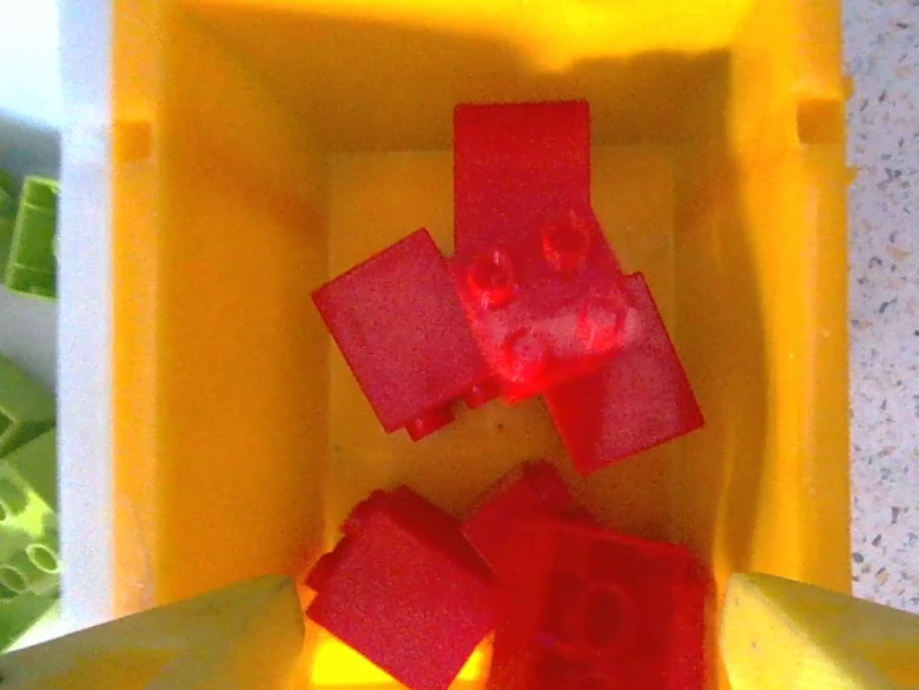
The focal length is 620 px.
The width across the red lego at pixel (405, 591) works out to 1.6 inches.
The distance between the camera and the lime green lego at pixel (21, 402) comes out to 6.5 inches.
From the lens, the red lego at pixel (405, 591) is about 5.7 inches away.
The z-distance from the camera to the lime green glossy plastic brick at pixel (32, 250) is 6.3 inches.
